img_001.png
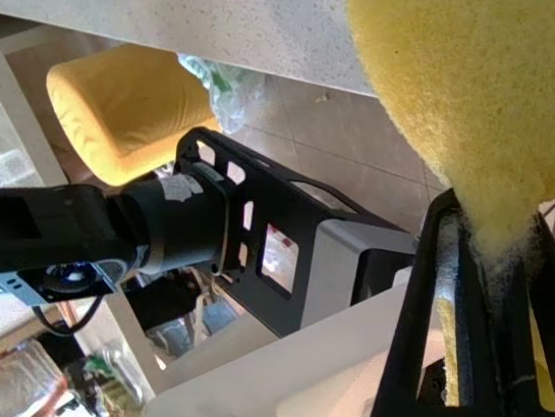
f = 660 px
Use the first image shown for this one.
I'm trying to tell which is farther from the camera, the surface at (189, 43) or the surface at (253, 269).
surface at (253, 269)
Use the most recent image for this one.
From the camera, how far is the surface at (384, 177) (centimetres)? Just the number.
182.9
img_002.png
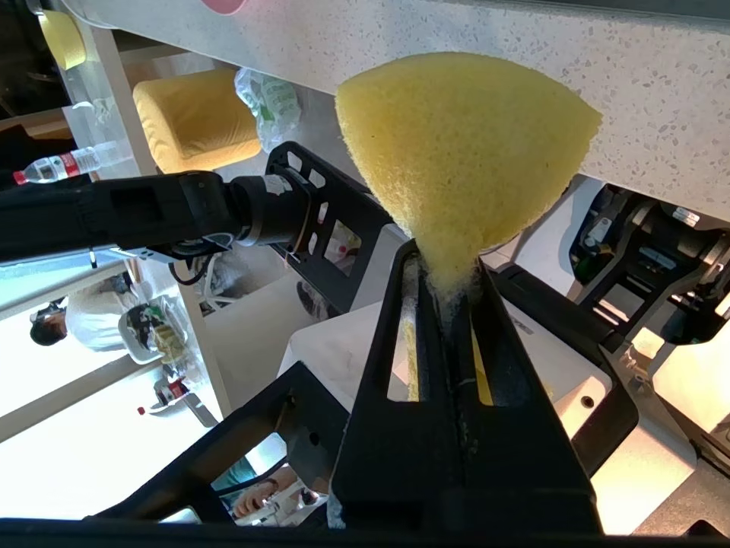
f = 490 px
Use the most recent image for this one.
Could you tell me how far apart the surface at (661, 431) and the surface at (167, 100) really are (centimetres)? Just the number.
210.1
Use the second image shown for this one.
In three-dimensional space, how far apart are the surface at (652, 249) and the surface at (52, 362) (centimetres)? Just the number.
405.1
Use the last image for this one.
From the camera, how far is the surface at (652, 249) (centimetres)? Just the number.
91.9
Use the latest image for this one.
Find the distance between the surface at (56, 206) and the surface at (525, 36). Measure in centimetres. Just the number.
41.6
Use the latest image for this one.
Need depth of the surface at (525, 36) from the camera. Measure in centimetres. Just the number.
32.5
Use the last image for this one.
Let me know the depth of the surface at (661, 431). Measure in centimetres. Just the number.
38.1
